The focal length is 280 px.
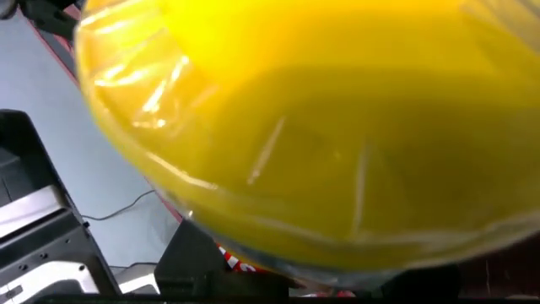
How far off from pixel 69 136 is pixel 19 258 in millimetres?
1180

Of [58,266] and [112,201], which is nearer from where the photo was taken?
[58,266]

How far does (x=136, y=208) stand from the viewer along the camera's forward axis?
1.235m

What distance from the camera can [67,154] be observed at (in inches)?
52.31

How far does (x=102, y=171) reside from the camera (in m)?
1.293

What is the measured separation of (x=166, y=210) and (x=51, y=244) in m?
0.834

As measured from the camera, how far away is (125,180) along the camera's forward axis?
127.4 cm

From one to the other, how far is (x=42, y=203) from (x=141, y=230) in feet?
2.719

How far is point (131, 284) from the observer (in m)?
0.901

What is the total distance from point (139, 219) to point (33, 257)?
849mm

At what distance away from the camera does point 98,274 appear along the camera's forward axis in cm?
41.3

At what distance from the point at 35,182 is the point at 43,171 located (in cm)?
2.3

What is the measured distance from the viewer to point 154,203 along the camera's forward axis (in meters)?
1.247

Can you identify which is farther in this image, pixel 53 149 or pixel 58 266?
pixel 53 149

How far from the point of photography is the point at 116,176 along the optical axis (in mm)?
1280

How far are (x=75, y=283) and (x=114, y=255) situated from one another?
873 millimetres

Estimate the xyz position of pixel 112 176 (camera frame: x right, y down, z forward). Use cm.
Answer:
(-72.2, 10.8, 127.9)

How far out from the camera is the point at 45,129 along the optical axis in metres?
1.385

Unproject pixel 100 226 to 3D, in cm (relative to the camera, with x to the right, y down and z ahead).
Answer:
(-72.7, 31.6, 119.8)

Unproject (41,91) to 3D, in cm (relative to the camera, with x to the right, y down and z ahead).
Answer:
(-120.8, -32.9, 147.3)
